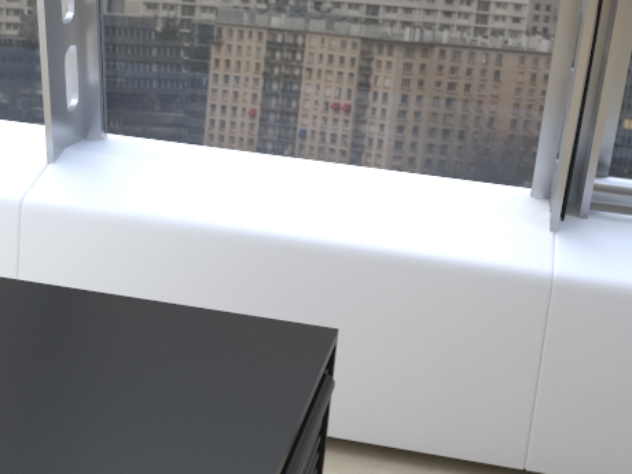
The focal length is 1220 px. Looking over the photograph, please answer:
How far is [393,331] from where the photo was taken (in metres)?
3.47

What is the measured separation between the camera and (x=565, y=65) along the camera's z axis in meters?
3.57

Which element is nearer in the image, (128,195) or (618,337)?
(618,337)

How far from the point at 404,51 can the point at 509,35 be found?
12.3 inches

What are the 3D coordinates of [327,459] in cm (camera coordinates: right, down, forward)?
(3, 64, 356)

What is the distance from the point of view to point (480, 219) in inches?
141

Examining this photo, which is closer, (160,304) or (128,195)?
(160,304)

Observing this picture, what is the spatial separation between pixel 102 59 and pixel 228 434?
243 centimetres

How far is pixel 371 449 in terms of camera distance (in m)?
3.65

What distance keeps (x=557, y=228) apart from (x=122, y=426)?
7.00 feet

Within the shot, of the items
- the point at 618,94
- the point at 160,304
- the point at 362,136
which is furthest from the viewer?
the point at 362,136

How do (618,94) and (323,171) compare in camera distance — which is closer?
(618,94)

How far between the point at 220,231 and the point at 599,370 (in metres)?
1.12

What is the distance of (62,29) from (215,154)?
648 mm

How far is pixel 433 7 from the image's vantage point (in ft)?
11.7

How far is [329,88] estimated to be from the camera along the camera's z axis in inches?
148

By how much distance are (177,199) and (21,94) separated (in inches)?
30.8

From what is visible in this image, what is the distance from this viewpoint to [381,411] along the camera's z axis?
3532 millimetres

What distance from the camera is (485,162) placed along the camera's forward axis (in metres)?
3.80

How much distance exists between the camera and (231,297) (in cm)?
352

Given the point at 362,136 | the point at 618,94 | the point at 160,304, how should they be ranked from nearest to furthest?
the point at 160,304
the point at 618,94
the point at 362,136

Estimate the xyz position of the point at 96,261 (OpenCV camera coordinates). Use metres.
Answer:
(-0.64, 0.07, 3.56)

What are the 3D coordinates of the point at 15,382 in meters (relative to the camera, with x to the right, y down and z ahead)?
(-0.43, 0.21, 1.74)
